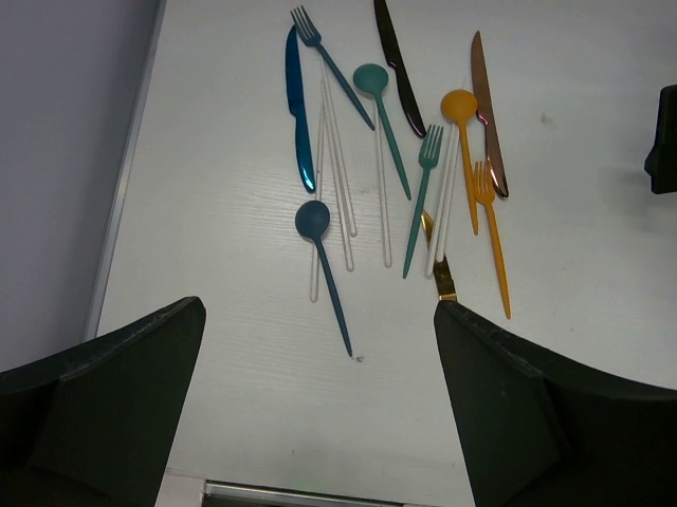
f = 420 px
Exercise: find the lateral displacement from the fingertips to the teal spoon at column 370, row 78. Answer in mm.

46 mm right

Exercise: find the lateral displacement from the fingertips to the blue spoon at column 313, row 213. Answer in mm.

18 mm left

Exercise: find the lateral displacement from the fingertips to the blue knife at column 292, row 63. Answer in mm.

47 mm left

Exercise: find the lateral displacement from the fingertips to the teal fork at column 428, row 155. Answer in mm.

112 mm right

